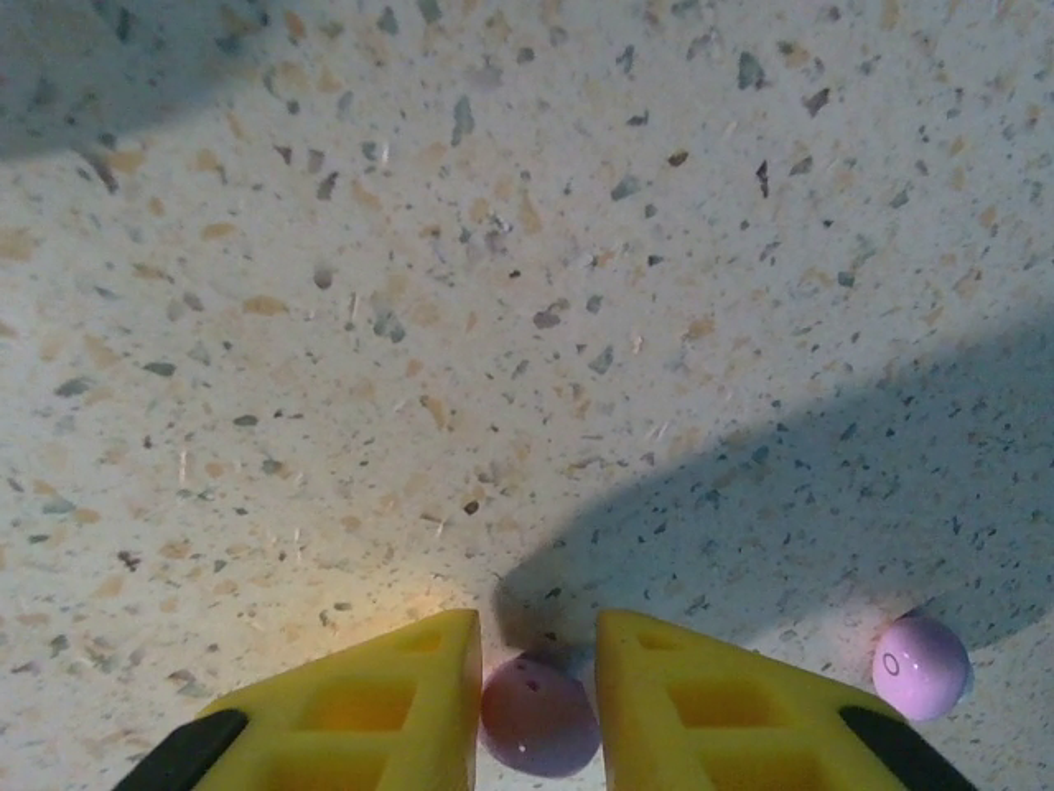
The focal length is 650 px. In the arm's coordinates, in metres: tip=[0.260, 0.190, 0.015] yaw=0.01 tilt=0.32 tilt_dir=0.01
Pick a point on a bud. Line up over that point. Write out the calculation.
Bud: pixel (536, 725)
Going straight down, the gripper lands at: (527, 616)
Error right in the image ≈ -0.003 m
Error up in the image ≈ -0.008 m
Image right, in the arm's axes = (cos(yaw), sin(yaw)) = (cos(0.01), sin(0.01)) = (1.000, 0.010)
Image up, in the arm's axes = (-sin(yaw), cos(yaw)) = (-0.010, 1.000)
Move = error right × image right + error up × image up = -0.003 × (1.000, 0.010) + (-0.008) × (-0.010, 1.000) = (-0.003, -0.008) m
Target = tip + move = (0.260, 0.190) + (-0.003, -0.008) = (0.257, 0.182) m
Length of the move = √((-0.003)² + (-0.008)²) = 0.009 m
Already lined up (within 0.02 m)? 0.009 < 0.02, so yes
